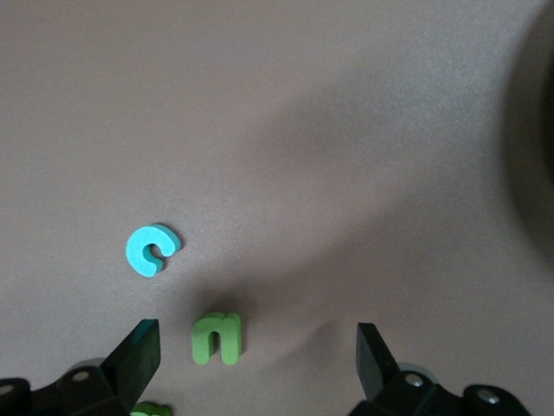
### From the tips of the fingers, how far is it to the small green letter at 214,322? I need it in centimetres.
2.3 centimetres from the fingertips.

